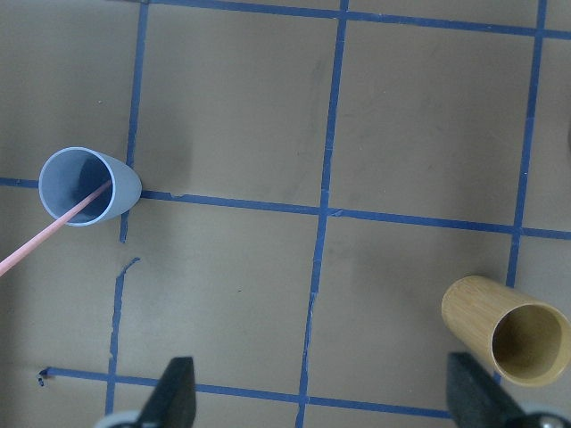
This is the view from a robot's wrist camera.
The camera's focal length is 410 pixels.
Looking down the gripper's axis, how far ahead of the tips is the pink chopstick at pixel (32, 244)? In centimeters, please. 21.8 centimeters
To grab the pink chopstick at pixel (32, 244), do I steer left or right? Left
